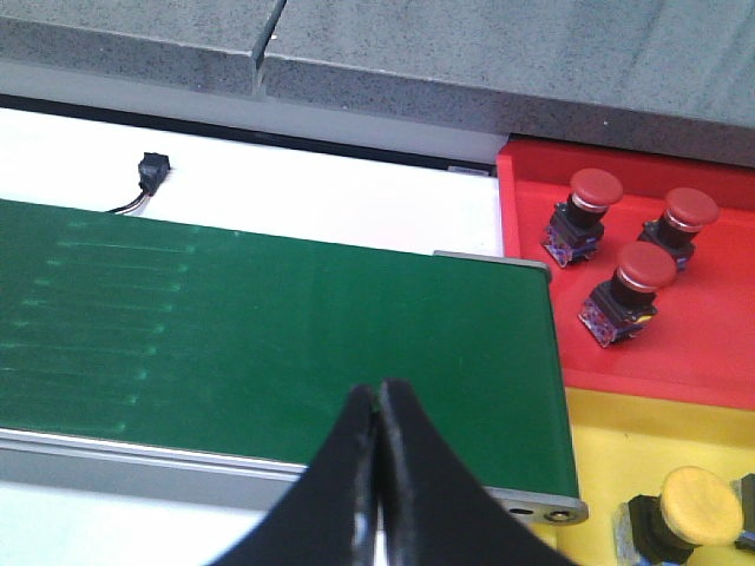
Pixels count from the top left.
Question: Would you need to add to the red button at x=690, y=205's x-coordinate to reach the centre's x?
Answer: no

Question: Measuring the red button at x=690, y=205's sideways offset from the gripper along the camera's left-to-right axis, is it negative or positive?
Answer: positive

